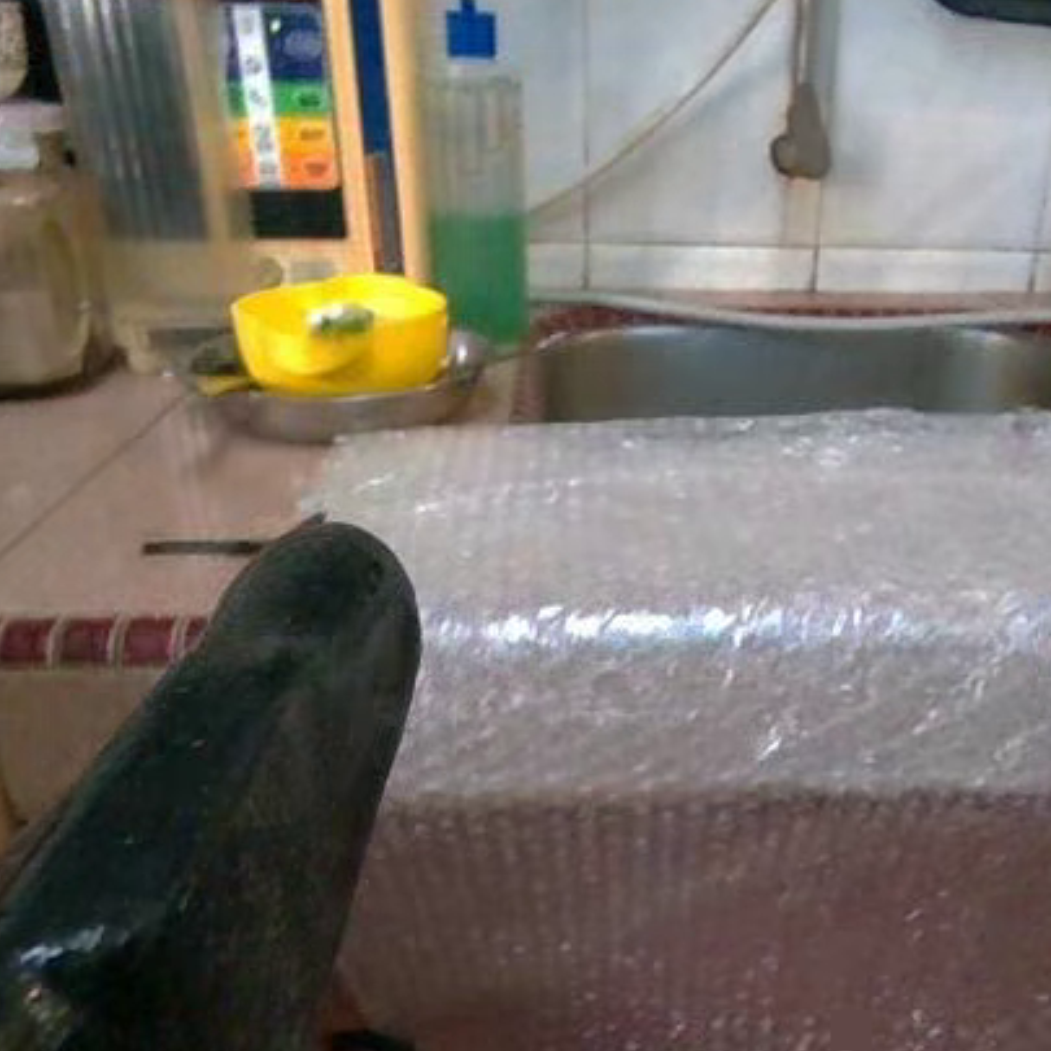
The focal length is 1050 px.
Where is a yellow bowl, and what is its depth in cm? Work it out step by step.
Location: (395, 351)
Opposite edges: (240, 346), (444, 325)
Size in the image = sqrt((444 - 240)**2 + (346 - 325)**2) = 205 px
Physical size ~ 9.7 cm
Depth = focal length * physical size / size in the image = 1050 * 9.7 / 205 = 49.7 cm
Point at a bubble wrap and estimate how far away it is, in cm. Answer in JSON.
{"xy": [753, 883], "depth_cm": 39.2}
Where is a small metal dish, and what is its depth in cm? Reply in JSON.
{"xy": [276, 416], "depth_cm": 49.6}
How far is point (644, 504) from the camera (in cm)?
40.2
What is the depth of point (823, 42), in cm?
78.8
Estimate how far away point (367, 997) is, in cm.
44.6
